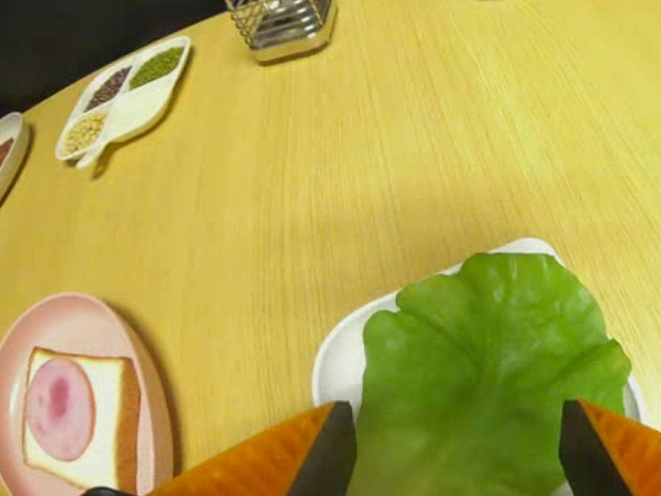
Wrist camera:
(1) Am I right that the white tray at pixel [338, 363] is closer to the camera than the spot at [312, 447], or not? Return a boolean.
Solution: False
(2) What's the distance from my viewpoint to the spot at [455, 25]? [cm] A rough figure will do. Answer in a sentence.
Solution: From the viewpoint of this photo, the spot at [455, 25] is 37 cm away.
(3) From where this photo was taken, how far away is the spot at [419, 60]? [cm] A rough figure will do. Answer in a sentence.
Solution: The spot at [419, 60] sits 35 cm from the camera.
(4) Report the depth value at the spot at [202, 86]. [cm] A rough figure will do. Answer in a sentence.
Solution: The camera is separated from the spot at [202, 86] by 44 cm.
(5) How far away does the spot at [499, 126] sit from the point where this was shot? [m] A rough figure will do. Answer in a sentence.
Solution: The spot at [499, 126] lies at roughly 0.29 m from the camera.
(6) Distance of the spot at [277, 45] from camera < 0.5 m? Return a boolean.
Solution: True
